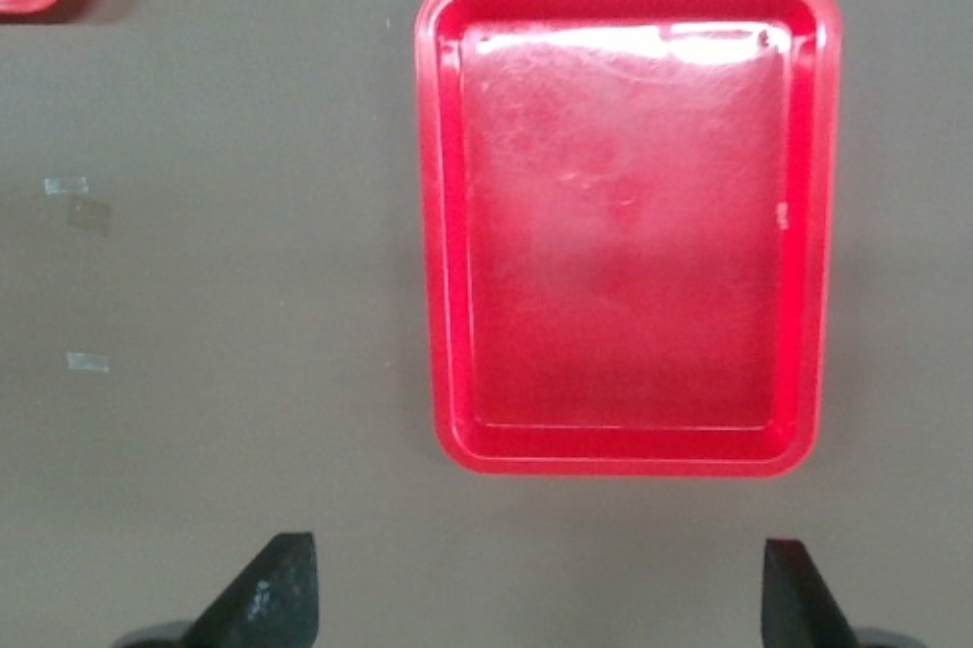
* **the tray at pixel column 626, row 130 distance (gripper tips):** 38.3 cm
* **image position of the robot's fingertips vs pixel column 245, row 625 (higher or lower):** higher
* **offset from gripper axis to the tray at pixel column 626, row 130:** right by 3.3 cm, then up by 11.9 cm
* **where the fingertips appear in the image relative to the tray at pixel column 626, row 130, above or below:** below
